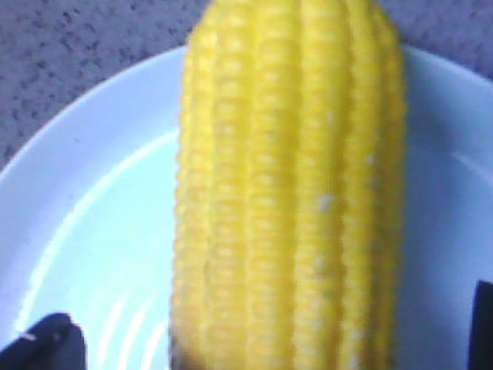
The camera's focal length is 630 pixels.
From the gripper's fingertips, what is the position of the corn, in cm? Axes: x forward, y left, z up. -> 0.3, -0.1, 4.3
